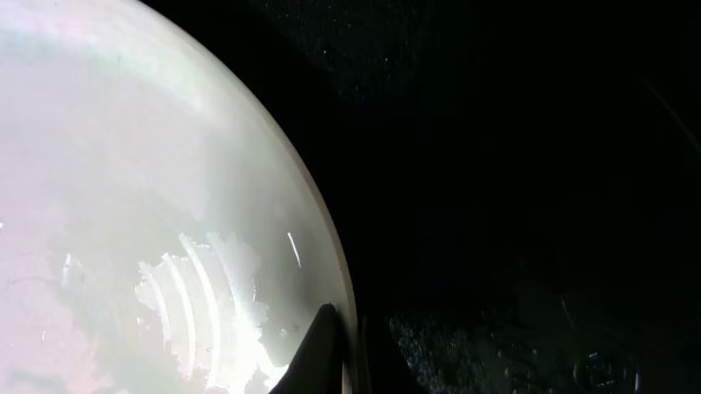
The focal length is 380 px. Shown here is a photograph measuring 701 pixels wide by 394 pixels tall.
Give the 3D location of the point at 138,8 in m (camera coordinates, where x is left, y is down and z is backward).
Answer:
(0.052, -0.047, -0.091)

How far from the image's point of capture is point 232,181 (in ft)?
0.316

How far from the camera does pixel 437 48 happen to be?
0.092m

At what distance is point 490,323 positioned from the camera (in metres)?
0.100

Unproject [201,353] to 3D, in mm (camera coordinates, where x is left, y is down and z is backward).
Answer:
(43, 45, -106)

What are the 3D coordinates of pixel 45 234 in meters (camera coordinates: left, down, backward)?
(0.086, 0.011, -0.103)

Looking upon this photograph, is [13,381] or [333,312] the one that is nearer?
[333,312]

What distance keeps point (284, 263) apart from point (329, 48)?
2.21 inches

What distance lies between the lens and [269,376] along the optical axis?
106 mm

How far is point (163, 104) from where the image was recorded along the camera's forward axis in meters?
0.094

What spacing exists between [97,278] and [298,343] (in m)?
0.060

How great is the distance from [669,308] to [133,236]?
143 mm

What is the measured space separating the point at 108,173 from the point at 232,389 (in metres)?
0.070

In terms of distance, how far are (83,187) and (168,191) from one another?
25 mm

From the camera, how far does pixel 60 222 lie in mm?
102

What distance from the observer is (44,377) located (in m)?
0.110

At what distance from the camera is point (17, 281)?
10.5 centimetres

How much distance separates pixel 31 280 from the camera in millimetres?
105
